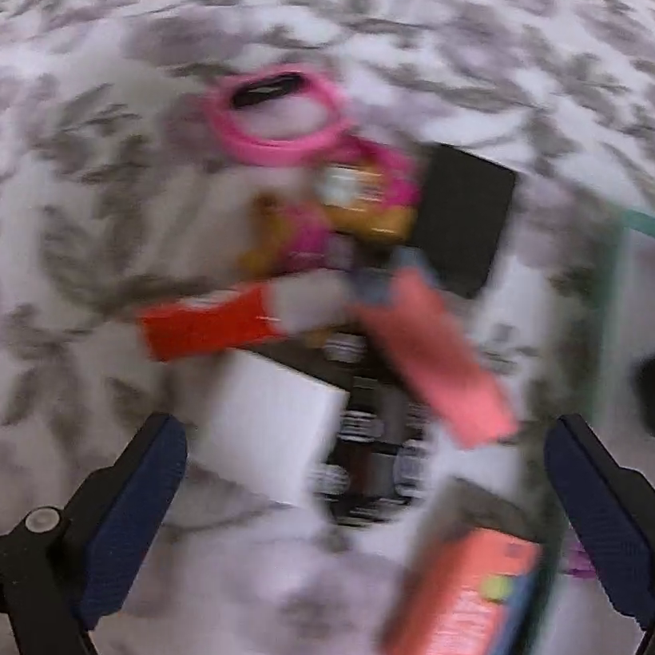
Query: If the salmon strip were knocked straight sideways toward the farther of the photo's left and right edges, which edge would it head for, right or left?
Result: left
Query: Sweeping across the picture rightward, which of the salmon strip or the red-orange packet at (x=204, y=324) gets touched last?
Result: the salmon strip
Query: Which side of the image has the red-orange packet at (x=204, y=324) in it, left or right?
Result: left
